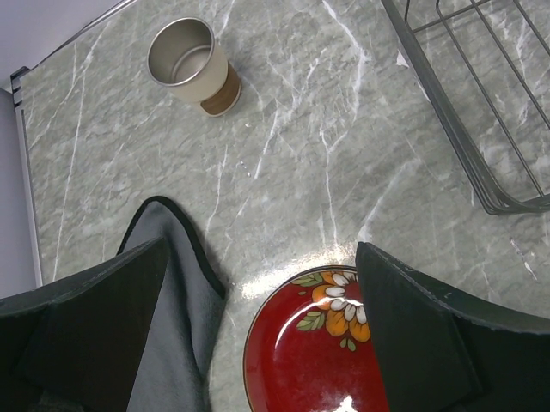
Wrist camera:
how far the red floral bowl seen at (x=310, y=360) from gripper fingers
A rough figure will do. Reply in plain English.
Straight-line range from the fingertips to the red floral bowl seen at (x=310, y=360): 0.18 meters.

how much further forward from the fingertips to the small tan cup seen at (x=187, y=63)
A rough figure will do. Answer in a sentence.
Looking down the gripper's axis, the fingertips are behind the small tan cup seen at (x=187, y=63) by 0.29 meters.

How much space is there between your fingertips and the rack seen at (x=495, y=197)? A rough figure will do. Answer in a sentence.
The separation between the fingertips and the rack seen at (x=495, y=197) measures 0.25 meters.

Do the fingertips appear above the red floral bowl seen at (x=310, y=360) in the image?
Yes.

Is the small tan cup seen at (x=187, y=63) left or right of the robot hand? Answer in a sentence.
To line up with the small tan cup seen at (x=187, y=63), the gripper must shift left.

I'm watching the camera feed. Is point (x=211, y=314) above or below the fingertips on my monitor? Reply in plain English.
Point (x=211, y=314) appears below the fingertips in the picture.

